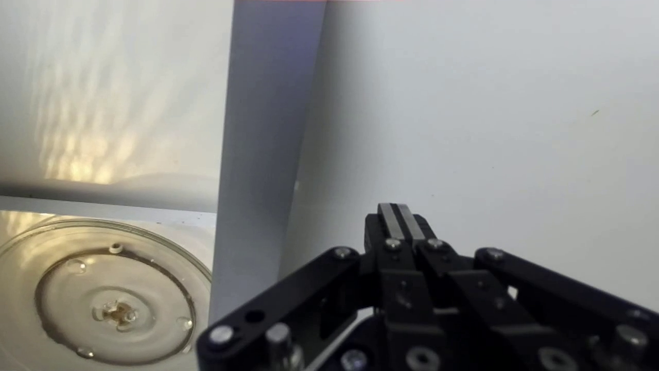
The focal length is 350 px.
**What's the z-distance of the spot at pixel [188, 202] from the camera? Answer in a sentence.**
From the viewpoint of this photo, the spot at pixel [188, 202] is 40.9 cm away.

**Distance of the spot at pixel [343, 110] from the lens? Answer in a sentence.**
From the viewpoint of this photo, the spot at pixel [343, 110] is 37.5 cm away.

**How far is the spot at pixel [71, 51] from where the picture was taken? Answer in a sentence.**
From the lens, the spot at pixel [71, 51] is about 33.4 cm away.

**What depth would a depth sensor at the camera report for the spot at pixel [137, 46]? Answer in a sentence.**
The distance between the lens and the spot at pixel [137, 46] is 33.6 cm.

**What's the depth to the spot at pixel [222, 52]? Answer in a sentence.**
The distance between the lens and the spot at pixel [222, 52] is 34.3 cm.

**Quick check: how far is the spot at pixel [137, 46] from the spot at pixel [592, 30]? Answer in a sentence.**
The vector from the spot at pixel [137, 46] to the spot at pixel [592, 30] has a length of 45.1 cm.

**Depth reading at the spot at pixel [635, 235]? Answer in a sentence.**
The spot at pixel [635, 235] appears at a camera distance of 46.4 cm.

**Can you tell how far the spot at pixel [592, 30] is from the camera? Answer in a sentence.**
The distance from the camera to the spot at pixel [592, 30] is 35.7 cm.

